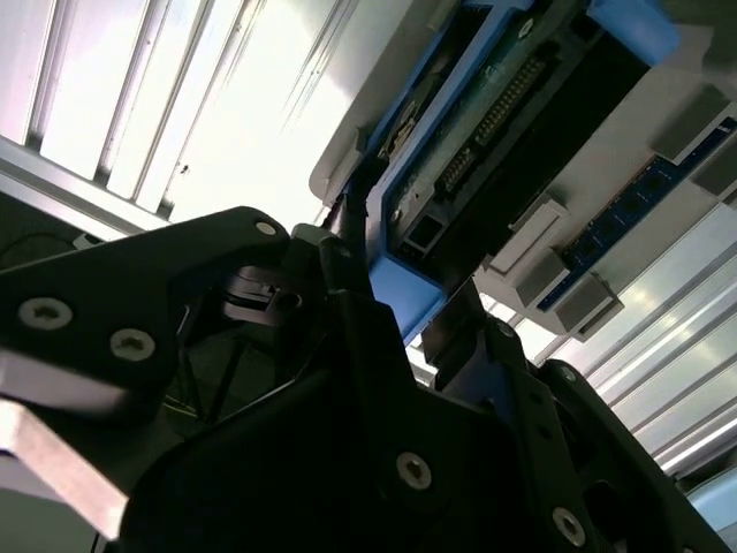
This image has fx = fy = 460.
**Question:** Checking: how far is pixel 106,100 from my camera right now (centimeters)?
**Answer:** 24.9 centimeters from the camera.

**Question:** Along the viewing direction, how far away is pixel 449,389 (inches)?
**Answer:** The depth is 4.6 inches.

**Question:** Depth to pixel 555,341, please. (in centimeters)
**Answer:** 33.2 centimeters or so.

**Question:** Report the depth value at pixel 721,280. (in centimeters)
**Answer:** The depth is 30.1 centimeters.

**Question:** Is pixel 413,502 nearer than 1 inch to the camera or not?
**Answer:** no

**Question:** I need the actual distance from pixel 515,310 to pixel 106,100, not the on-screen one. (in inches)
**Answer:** It comes to 10.9 inches.

